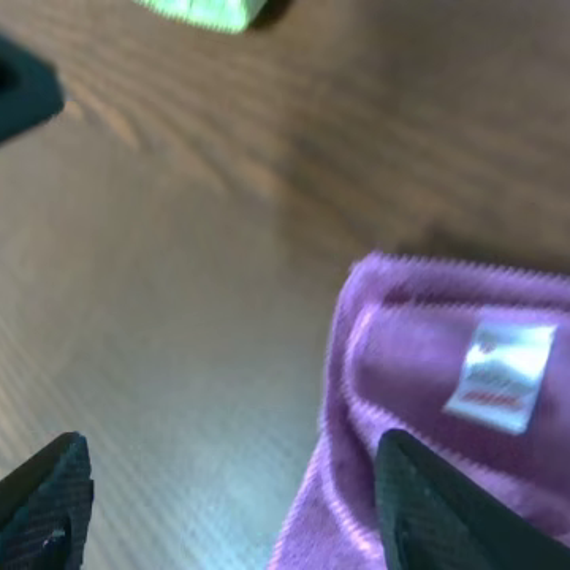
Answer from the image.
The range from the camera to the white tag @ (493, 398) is 0.15 metres.
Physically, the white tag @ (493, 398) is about 0.03 metres in length.
